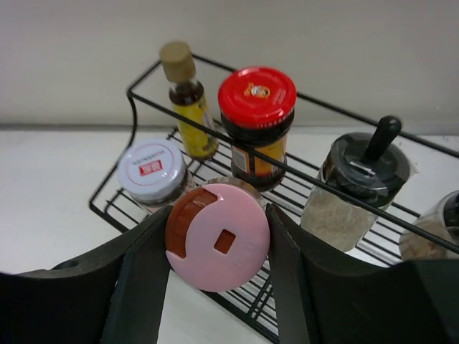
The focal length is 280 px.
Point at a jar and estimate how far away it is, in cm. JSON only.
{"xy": [153, 173], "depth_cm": 25.4}
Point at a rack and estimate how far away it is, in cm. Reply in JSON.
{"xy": [380, 246], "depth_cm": 42.1}
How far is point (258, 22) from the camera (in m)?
0.400
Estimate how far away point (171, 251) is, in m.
0.125
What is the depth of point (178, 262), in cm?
12.5
